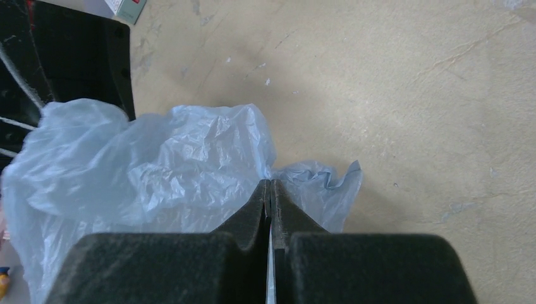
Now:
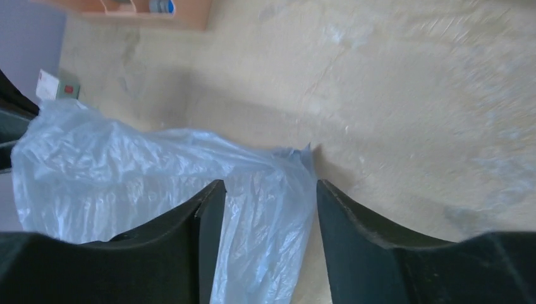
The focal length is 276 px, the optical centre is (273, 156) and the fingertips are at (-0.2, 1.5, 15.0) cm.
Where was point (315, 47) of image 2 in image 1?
[471, 8]
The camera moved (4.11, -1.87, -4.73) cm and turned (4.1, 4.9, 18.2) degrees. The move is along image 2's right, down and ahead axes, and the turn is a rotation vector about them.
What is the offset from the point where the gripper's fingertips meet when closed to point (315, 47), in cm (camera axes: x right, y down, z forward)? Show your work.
In image 1: (471, 8)
Lens distortion: small
Without the rotation = (471, 8) rotated by (-4.1, -4.9, -18.2) degrees = (384, -7)
Shift in x = 384 - 315 = 69 px
Pixels from centre = 384 - 273 = 111 px
Depth = (focal length * move right - pixels from centre * move ahead) / shift = (276 * 4.11 - 111 * (-4.73)) / 69 = (1134.36 - (-525.03)) / 69 = 1659.39 / 69 = 24.0 cm
Right of the camera = (x - centre x) * depth / focal length = (315 - 273) * 24.0 / 276 = 3.7 cm
Down from the camera = (y - centre y) * depth / focal length = (47 - 156) * 24.0 / 276 = -9.5 cm
From the fingertips = (right, down, depth) - fingertips = (3.7, -9.5, 24.0) - (-0.2, 1.5, 15.0) = (3.9, -11.0, 9.0) cm
If I closed now, would that point be between the fingertips? no
